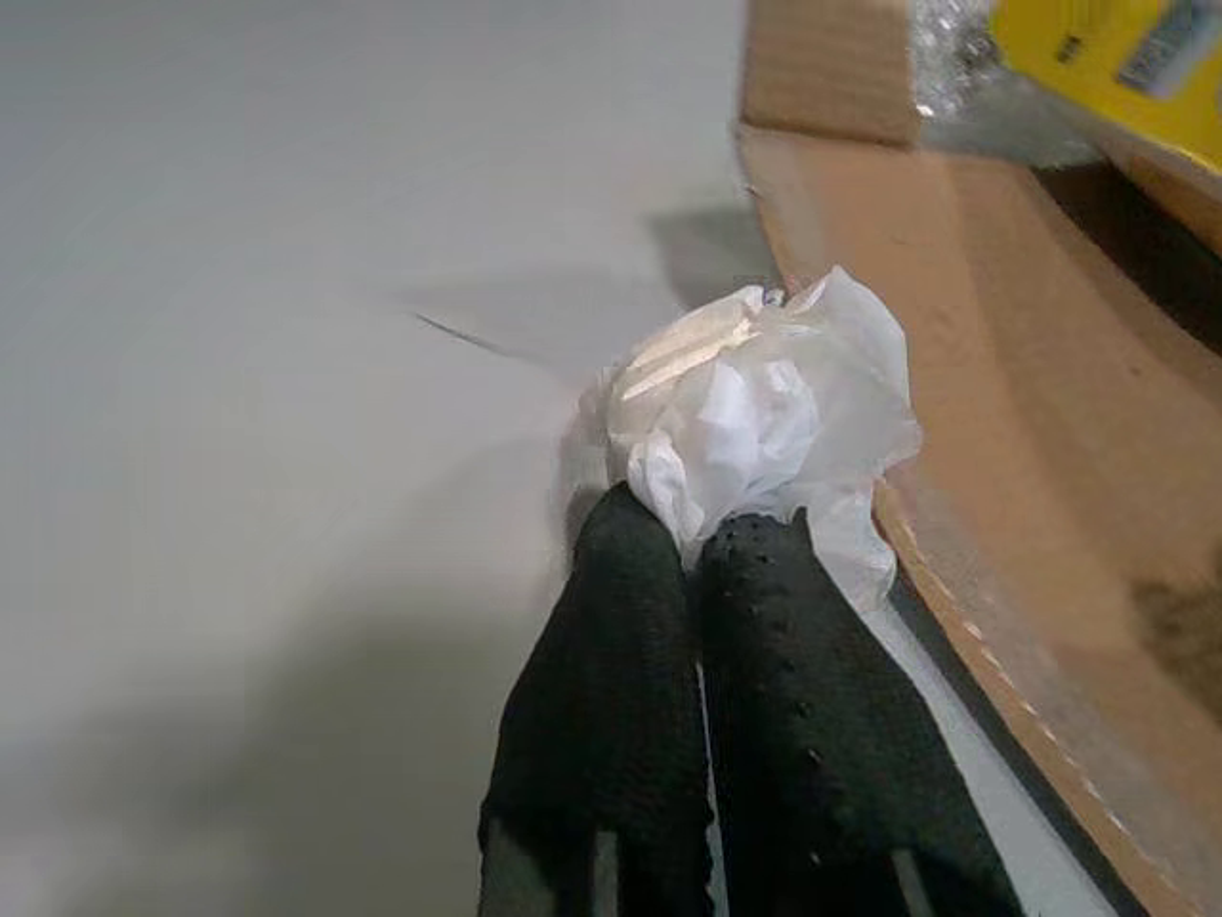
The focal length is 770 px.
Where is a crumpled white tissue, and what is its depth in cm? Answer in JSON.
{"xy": [764, 409], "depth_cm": 9.2}
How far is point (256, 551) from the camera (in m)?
0.130
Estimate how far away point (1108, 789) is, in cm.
9.6
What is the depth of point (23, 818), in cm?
9.8
